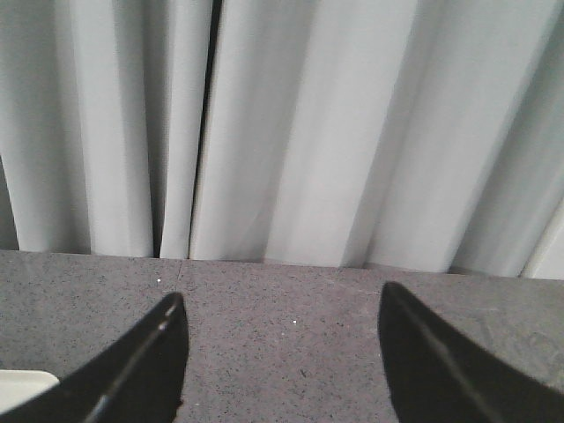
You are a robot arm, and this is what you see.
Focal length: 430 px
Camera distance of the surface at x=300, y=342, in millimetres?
550 millimetres.
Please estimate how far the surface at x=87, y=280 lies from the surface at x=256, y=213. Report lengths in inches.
9.8 inches.
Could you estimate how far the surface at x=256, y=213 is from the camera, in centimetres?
65.8 centimetres.
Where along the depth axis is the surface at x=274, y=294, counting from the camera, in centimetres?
61.4 centimetres.
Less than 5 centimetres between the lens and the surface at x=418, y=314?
No.
